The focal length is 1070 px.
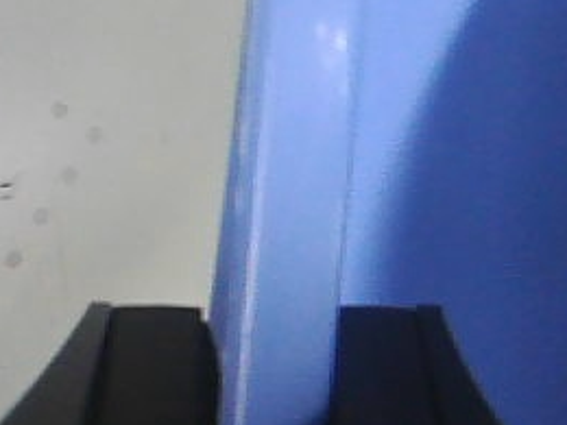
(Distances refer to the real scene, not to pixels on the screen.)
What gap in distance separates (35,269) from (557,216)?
3.501 feet

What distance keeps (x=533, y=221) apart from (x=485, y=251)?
0.01 metres

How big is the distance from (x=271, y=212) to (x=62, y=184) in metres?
1.13

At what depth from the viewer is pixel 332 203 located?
10.8cm

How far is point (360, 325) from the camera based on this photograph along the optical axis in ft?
0.36

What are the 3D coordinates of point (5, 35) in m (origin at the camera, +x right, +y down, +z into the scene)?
(-0.294, -0.187, 1.125)

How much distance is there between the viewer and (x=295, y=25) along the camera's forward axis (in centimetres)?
10.8

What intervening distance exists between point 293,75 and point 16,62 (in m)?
1.08

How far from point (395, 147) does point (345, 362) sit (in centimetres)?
7.7

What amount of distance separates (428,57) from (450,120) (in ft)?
0.04

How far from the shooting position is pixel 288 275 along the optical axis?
0.10 m

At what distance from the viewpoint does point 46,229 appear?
3.967ft

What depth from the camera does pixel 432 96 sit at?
17.7 cm

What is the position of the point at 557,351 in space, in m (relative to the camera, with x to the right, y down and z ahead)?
(0.050, 0.025, 0.203)

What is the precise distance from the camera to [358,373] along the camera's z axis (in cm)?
10.2

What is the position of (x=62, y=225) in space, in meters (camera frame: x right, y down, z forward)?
(-0.250, 0.014, 1.218)

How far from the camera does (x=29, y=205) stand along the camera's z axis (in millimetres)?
1190

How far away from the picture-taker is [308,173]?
0.11m
